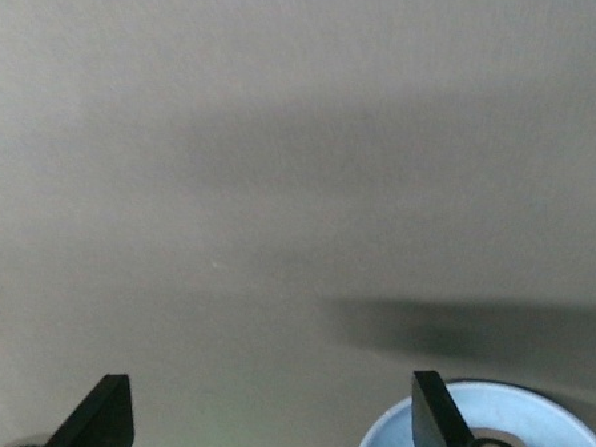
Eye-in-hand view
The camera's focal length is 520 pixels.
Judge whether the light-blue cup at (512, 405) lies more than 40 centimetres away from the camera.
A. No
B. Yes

A

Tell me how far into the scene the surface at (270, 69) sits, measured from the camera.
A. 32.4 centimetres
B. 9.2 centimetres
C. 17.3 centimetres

C

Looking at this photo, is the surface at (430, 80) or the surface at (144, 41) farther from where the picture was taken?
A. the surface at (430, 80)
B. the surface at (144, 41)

B

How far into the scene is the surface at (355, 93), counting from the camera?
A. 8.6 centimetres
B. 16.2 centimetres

B

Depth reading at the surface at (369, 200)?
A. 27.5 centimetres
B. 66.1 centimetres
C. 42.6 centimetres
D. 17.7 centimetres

D

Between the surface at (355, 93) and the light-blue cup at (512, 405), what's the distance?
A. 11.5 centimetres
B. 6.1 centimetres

A

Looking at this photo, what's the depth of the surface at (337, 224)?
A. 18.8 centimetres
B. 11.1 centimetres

A

